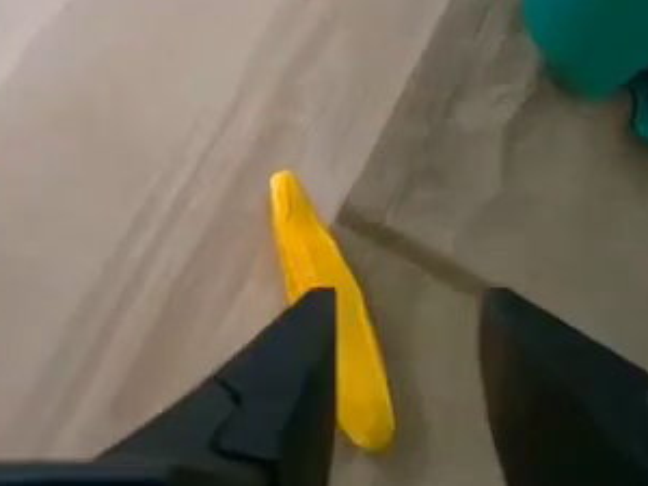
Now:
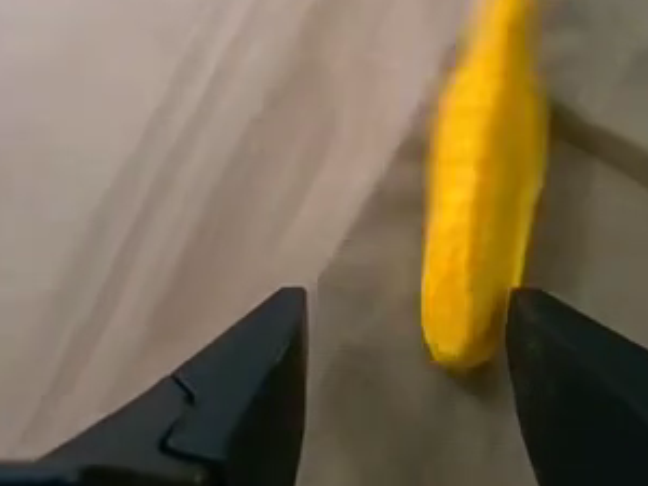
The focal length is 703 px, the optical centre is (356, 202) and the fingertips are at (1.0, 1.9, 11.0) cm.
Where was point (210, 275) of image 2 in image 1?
[158, 369]
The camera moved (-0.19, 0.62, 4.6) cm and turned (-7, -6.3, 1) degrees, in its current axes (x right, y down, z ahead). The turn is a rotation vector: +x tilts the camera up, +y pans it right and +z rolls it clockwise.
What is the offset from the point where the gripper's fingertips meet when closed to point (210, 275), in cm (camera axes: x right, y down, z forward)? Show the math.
In image 1: (158, 369)
Lens distortion: small
Without the rotation = (158, 369) rotated by (7, 6.3, -1) degrees = (245, 280)
Disparity in x = 245 − 210 = 35 px
Pixels from centre = 245 − 356 = -111 px
Depth = (focal length × move right − pixels from centre × move ahead) / disparity = (703 × (-0.19) − (-111) × 4.6) / 35 = (-133.57 − (-510.6)) / 35 = 377.03 / 35 = 10.8 cm
Right of the camera = (x − centre x) × depth / focal length = (210 − 356) × 10.8 / 703 = -2.2 cm
Down from the camera = (y − centre y) × depth / focal length = (275 − 202) × 10.8 / 703 = 1.1 cm
From the fingertips = (right, down, depth) − fingertips = (-2.2, 1.1, 10.8) − (1.0, 1.9, 11.0) = (-3.2, -0.8, -0.2) cm
Between the fingers? maybe
